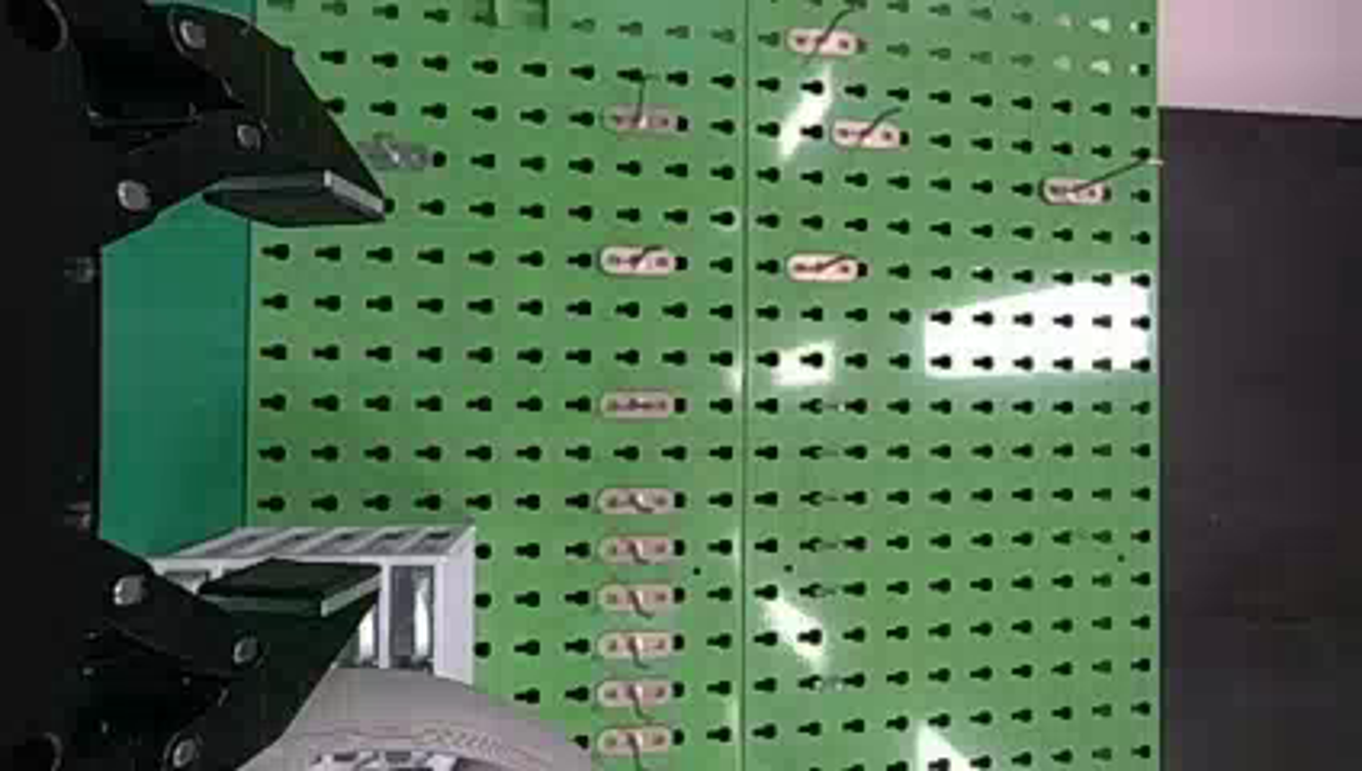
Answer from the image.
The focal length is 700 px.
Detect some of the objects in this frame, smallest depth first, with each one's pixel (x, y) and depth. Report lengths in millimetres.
- white plastic crate: [422, 618]; 537 mm
- green pegboard: [778, 406]; 734 mm

